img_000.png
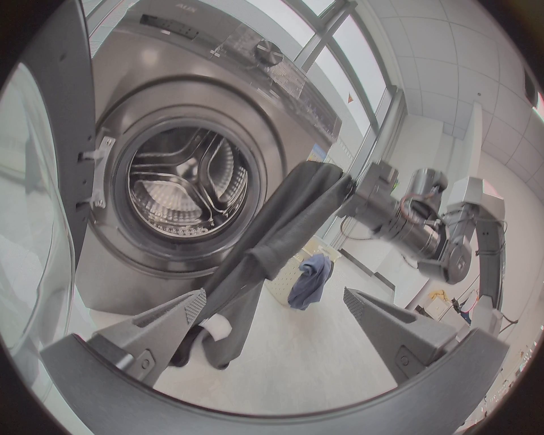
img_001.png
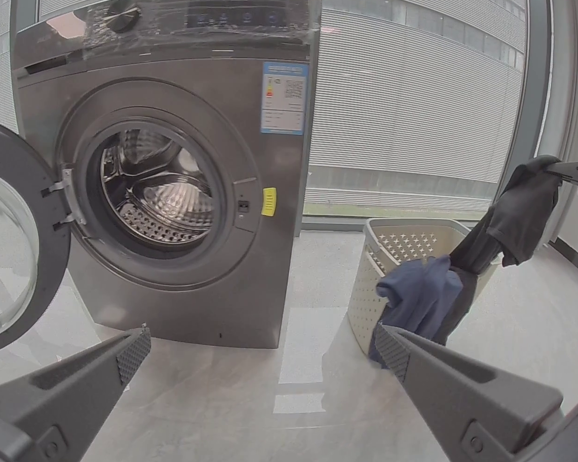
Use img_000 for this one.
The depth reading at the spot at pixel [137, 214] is 27.8cm.
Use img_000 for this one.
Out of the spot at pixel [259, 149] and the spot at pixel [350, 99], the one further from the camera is the spot at pixel [350, 99].
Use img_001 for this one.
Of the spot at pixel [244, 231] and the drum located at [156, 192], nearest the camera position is the spot at pixel [244, 231].
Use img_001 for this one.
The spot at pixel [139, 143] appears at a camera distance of 62.2cm.
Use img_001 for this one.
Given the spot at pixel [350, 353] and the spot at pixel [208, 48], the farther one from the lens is the spot at pixel [350, 353].
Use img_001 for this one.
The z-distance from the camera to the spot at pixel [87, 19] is 22.1cm.
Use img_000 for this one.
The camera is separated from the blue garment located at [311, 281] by 62.4cm.
